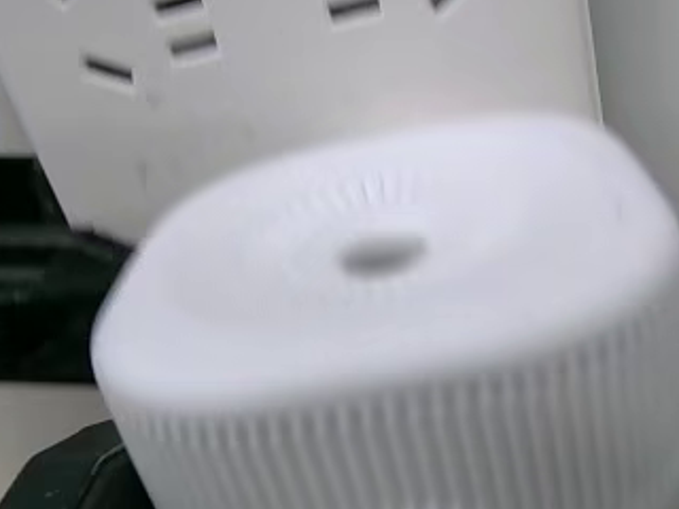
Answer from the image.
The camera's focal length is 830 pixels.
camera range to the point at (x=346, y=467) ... 67 mm
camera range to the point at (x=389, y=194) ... 97 mm
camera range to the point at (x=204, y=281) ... 87 mm
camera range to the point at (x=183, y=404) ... 71 mm
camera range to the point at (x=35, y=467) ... 75 mm
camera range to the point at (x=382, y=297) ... 75 mm
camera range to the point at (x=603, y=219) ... 79 mm
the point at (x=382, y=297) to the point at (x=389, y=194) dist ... 25 mm
